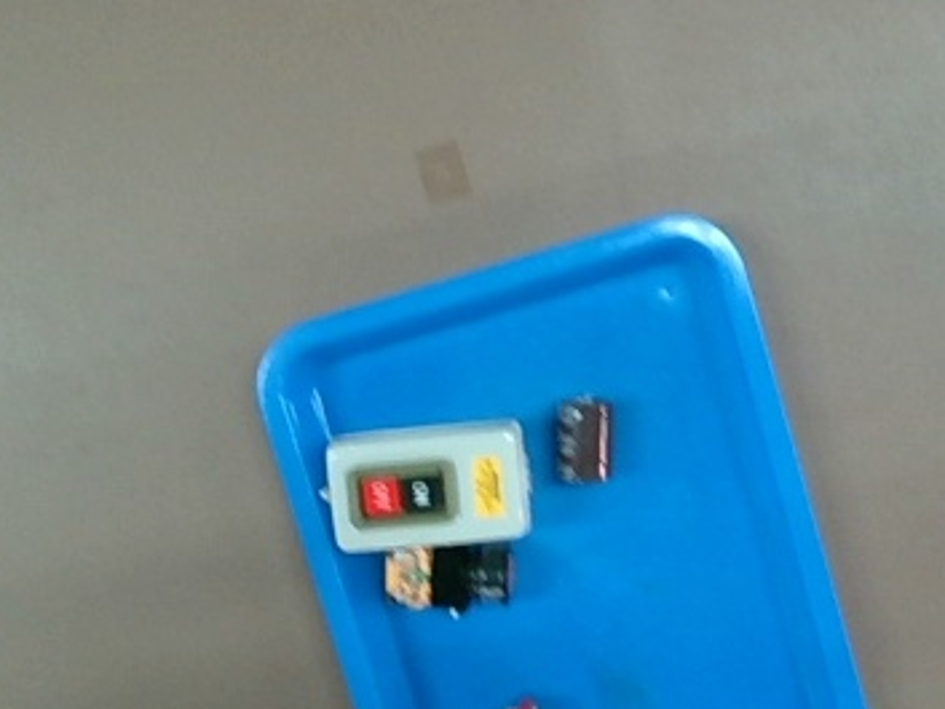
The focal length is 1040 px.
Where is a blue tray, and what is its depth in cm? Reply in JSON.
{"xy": [670, 627], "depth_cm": 57.9}
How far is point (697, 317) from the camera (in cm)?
56.2
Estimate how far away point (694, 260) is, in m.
0.547
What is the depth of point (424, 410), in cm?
57.2
